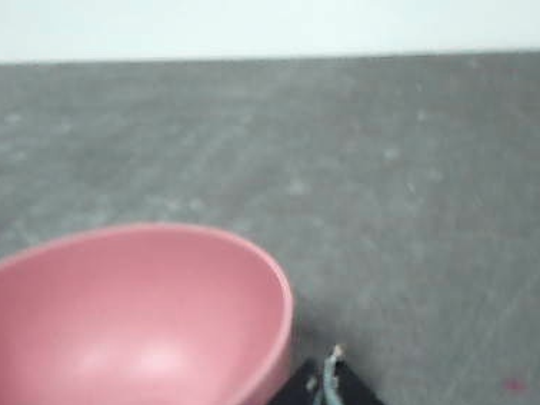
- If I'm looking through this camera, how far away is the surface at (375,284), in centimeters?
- 36.7cm.
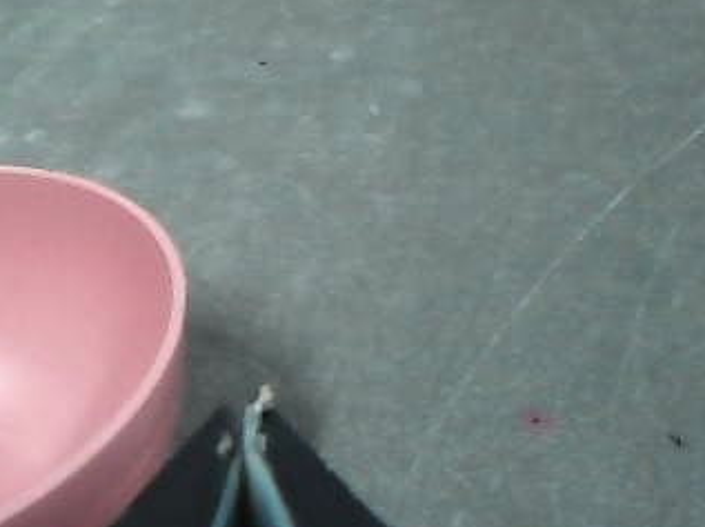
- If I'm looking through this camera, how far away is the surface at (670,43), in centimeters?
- 50.5cm.
